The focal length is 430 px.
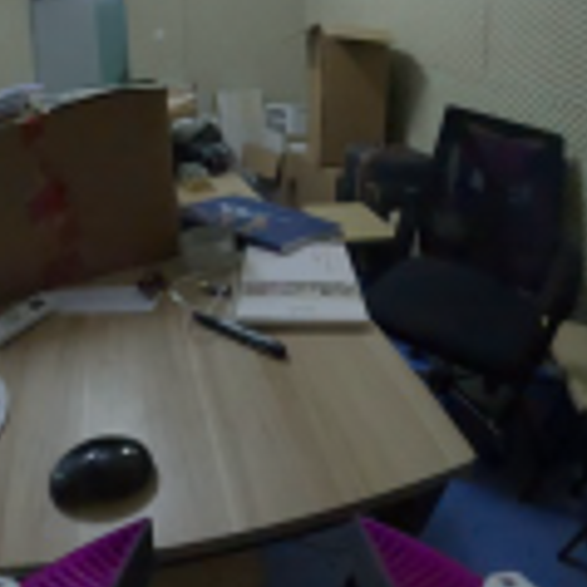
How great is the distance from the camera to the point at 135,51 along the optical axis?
3.22 metres

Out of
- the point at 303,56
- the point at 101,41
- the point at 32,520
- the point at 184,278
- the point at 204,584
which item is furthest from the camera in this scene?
the point at 303,56

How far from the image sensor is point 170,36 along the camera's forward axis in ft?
10.63

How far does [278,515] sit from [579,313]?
1.42 meters

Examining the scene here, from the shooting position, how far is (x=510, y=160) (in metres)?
1.31

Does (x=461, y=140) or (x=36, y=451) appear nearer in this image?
(x=36, y=451)

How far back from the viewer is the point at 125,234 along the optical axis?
27.78 inches

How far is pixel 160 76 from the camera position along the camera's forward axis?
11.155 ft

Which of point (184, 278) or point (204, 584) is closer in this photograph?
point (204, 584)

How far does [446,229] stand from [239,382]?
1.19 m

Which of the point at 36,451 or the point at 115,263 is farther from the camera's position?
the point at 115,263

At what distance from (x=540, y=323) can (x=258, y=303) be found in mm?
937

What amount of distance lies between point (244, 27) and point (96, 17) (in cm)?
133.1

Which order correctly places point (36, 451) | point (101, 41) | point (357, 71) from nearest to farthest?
point (36, 451)
point (357, 71)
point (101, 41)

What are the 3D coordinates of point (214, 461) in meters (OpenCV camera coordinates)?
(-0.072, 0.156, 0.378)

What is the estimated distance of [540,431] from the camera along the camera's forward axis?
122.8 centimetres

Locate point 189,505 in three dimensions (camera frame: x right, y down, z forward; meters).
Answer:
(-0.087, 0.182, 0.333)

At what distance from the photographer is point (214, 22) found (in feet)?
10.76

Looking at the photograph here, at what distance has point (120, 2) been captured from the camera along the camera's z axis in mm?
2945

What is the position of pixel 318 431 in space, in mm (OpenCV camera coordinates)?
(26, 136, 414)

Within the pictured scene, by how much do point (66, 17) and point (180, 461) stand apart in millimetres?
4105

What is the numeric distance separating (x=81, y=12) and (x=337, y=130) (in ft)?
8.93

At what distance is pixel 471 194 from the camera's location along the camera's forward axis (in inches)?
54.93
